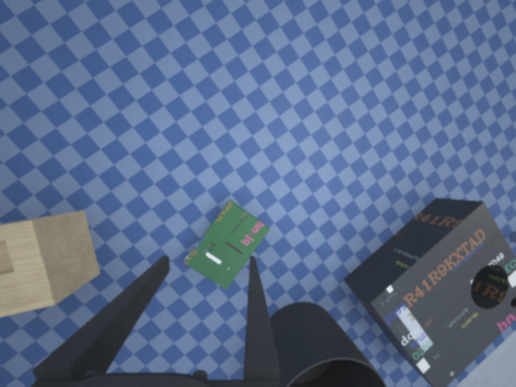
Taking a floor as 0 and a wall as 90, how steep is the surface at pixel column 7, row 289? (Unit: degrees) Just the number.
0
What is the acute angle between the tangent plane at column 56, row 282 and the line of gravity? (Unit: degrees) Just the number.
0
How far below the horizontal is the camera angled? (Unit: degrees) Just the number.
81
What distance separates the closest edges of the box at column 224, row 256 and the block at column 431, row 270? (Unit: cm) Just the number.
12
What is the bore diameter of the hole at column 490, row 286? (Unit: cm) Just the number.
5
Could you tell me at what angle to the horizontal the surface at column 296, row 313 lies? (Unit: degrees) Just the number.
87
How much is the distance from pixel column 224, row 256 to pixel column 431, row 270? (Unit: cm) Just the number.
22
